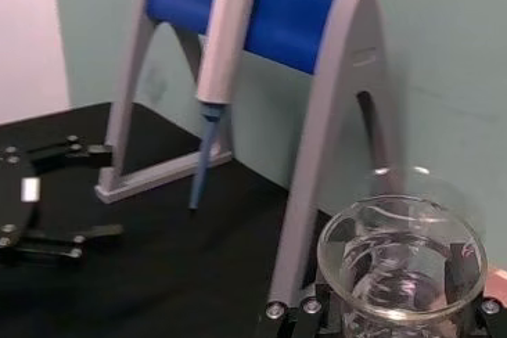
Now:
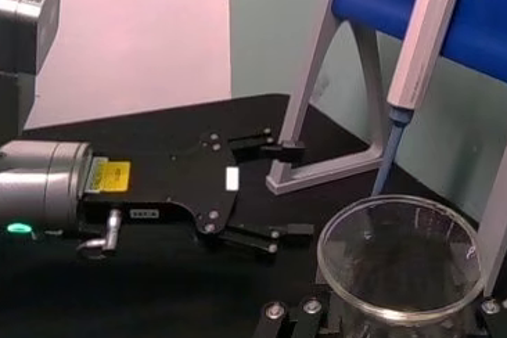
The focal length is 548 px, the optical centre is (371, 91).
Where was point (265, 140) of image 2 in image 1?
[69, 148]
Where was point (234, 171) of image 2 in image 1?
[33, 181]
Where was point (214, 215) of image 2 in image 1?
[8, 228]
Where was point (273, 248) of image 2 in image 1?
[76, 253]
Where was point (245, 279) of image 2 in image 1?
[68, 290]
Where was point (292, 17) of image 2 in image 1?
[124, 21]
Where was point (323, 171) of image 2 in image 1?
[158, 173]
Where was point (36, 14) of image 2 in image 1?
out of view
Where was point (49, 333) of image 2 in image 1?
out of view
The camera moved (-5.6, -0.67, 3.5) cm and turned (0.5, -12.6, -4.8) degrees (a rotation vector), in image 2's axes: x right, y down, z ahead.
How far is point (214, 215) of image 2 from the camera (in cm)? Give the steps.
Match in image 1: (8, 228)
Lens distortion: too large to triangulate
Depth ≈ 35.4 cm
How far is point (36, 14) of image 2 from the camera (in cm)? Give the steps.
Match in image 1: out of view, so can't triangulate
Depth ≈ 25.1 cm
